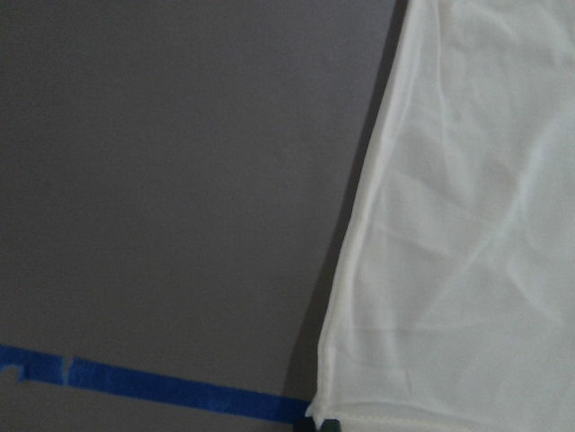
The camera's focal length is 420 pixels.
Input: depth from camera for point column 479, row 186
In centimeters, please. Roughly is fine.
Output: Point column 479, row 186 sits about 21 cm away.
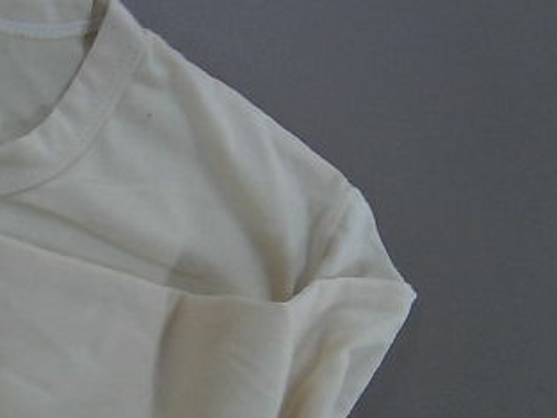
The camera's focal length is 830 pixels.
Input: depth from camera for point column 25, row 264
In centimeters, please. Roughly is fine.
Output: Point column 25, row 264 sits about 29 cm away.
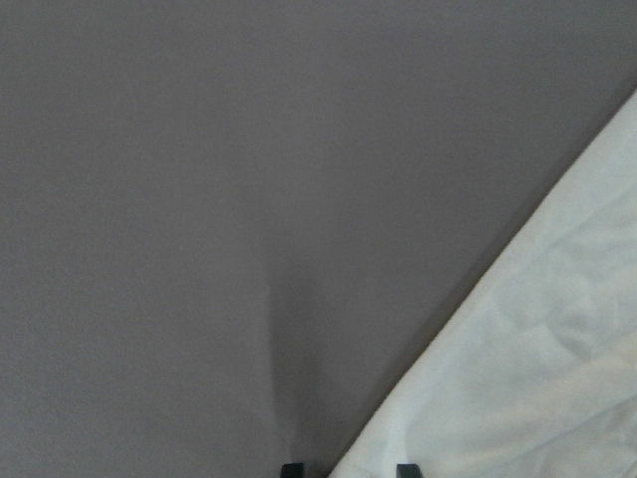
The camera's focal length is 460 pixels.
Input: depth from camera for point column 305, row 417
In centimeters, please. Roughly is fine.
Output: Point column 305, row 417 sits about 15 cm away.
